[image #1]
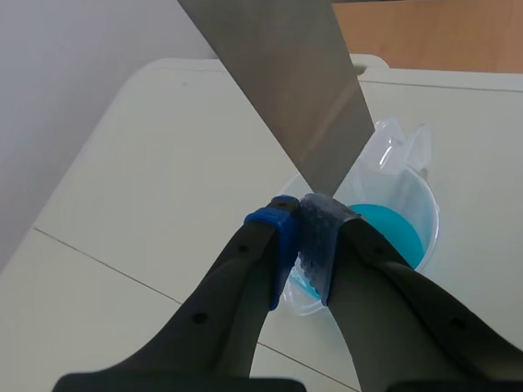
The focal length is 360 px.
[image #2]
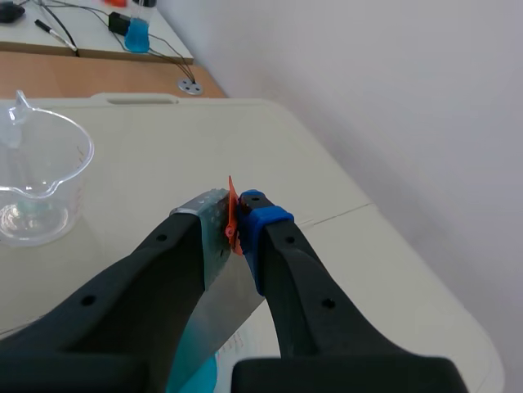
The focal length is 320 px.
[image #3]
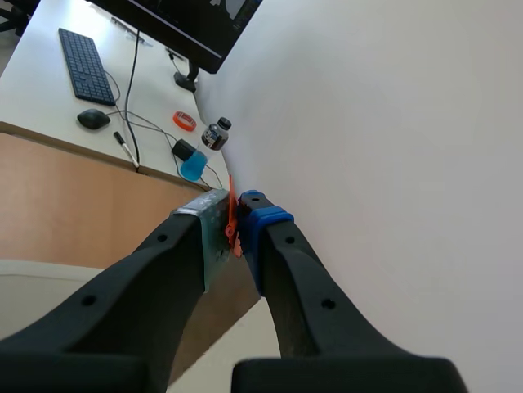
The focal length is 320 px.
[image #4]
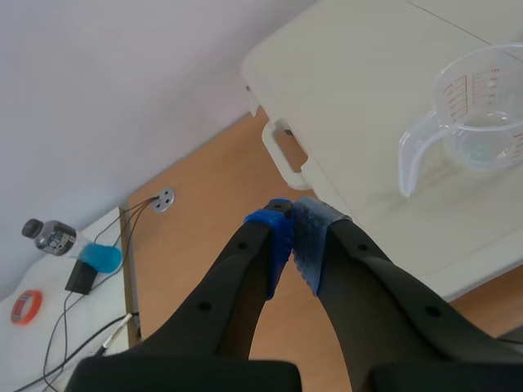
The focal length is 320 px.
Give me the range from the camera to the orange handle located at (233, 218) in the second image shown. The orange handle located at (233, 218) in the second image shown sits about 12.7 centimetres away.
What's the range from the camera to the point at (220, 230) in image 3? 12.2 centimetres from the camera.
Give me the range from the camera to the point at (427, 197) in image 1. Its depth is about 19.6 centimetres.
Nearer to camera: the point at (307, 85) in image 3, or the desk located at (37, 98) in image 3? The desk located at (37, 98) in image 3 sits closer.
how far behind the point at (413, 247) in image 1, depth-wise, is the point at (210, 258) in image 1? 8.4 centimetres.
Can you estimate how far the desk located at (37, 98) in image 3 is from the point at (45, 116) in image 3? The distance is about 7.0 centimetres.
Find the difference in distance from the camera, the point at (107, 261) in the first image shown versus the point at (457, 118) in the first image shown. Something like 7.5 centimetres.
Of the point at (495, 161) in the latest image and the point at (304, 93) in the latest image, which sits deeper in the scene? The point at (304, 93) in the latest image is the more distant one.
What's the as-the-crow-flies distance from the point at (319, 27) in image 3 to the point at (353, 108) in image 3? ~35.2 centimetres
